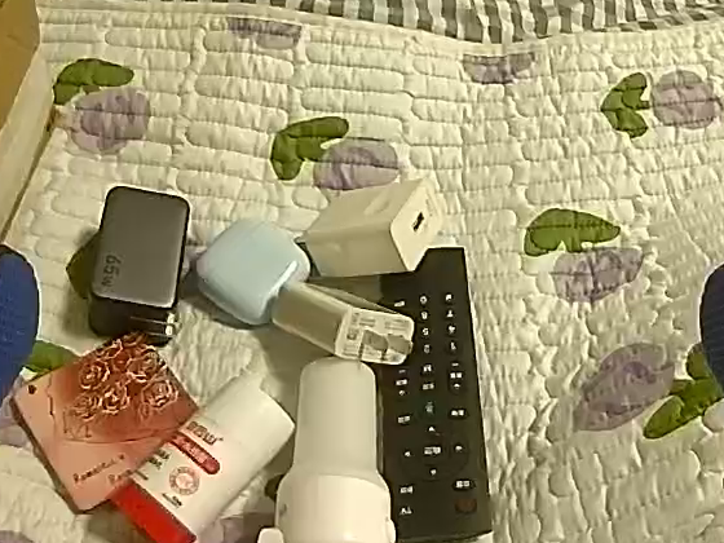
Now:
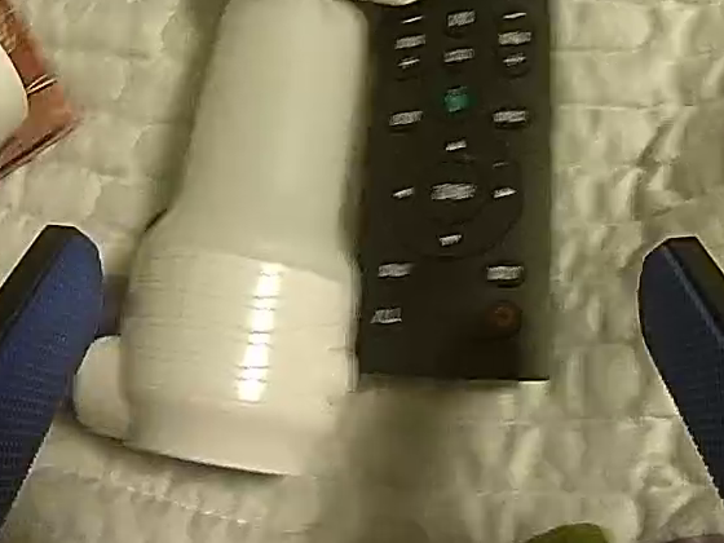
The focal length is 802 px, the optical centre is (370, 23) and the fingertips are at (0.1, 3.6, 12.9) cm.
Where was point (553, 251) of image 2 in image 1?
[488, 476]
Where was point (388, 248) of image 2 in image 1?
[402, 480]
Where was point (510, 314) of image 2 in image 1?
[469, 504]
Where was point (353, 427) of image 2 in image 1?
out of view
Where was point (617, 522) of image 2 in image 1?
out of view
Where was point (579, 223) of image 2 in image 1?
[500, 461]
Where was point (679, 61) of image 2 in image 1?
[548, 376]
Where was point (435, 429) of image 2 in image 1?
out of view
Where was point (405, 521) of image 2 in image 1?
out of view
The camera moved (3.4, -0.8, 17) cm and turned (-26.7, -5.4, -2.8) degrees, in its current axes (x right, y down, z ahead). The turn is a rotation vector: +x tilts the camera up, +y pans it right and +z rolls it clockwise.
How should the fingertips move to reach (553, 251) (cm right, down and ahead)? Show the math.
In image 1: (488, 476)
Lens distortion: too large to triangulate
Estimated depth: about 16.3 cm
Right of the camera: about 3.9 cm
Down from the camera: about 4.9 cm
Offset = (right, down, depth) - fingertips = (3.9, 4.9, 16.3) - (0.1, 3.6, 12.9) = (3.8, 1.3, 3.4) cm
Between the fingers? no
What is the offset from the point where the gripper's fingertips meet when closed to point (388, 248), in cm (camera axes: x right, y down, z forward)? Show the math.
In image 1: (402, 480)
Lens distortion: too large to triangulate
Estimated depth: about 15.7 cm
Right of the camera = (x - centre x) * depth / focal length = (388 - 370) * 15.7 / 802 = 0.4 cm
Down from the camera = (y - centre y) * depth / focal length = (248 - 23) * 15.7 / 802 = 4.4 cm
Offset = (right, down, depth) - fingertips = (0.4, 4.4, 15.7) - (0.1, 3.6, 12.9) = (0.3, 0.8, 2.8) cm
Between the fingers? no
